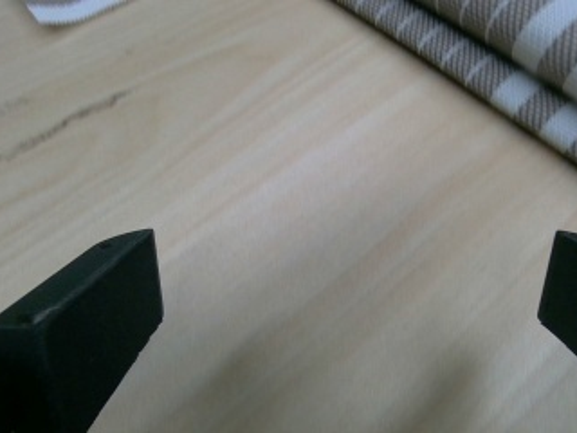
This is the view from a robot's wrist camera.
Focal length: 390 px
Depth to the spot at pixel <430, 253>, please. About 12.8 centimeters
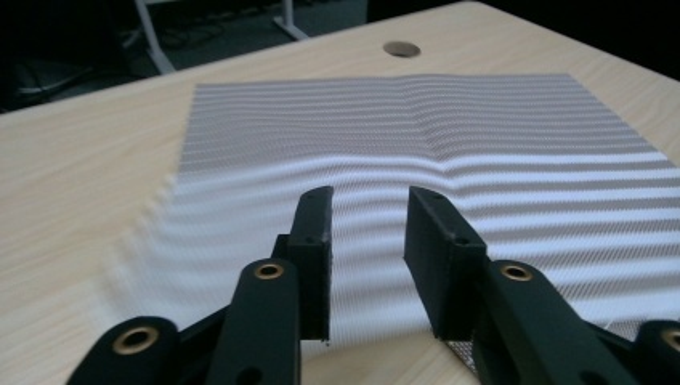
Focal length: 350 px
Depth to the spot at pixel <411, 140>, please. About 32.5 centimeters
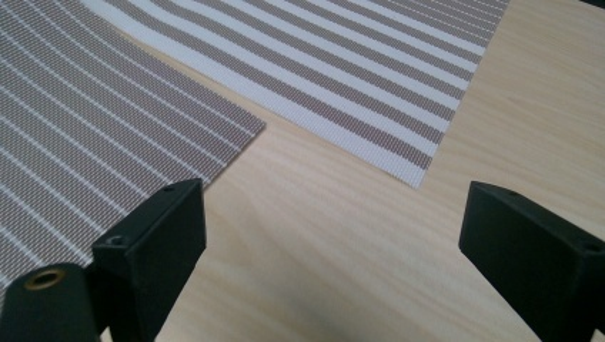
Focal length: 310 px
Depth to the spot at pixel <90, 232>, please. About 15.3 centimeters
